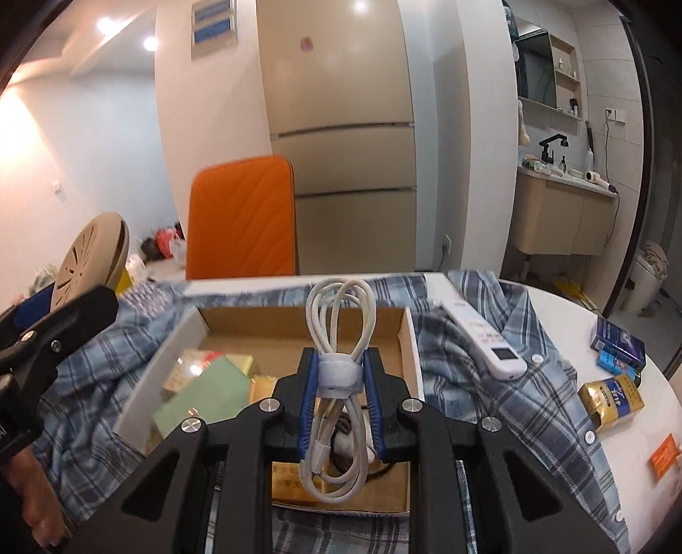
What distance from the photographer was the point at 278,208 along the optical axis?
50.2 centimetres

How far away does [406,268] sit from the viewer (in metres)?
1.08

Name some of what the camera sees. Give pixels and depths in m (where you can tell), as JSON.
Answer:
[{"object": "blue plaid shirt", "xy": [511, 387], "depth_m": 0.166}, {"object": "white remote", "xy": [481, 336], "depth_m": 0.220}, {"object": "orange chair", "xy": [242, 222], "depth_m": 0.555}, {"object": "coiled white cable", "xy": [341, 336]}]

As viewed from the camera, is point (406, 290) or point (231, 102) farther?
point (231, 102)

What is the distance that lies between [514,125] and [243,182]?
1060mm

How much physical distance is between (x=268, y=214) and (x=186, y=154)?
51.58 inches

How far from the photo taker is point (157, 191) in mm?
2435

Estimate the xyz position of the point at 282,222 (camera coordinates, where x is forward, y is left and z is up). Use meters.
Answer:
(0.506, 0.117, 0.130)

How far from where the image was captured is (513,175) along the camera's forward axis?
87.2 centimetres

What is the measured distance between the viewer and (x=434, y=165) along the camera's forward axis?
1304 millimetres

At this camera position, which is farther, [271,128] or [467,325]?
[271,128]

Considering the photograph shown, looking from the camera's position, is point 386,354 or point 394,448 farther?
point 386,354

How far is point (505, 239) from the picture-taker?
3.416 ft

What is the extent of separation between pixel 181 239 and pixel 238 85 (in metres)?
1.74

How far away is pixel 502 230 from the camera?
101.7 centimetres

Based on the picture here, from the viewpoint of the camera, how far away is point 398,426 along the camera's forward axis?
74mm

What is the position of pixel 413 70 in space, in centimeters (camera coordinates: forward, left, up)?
(100.8, -38.9, 117.2)

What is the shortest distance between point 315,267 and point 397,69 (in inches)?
33.78
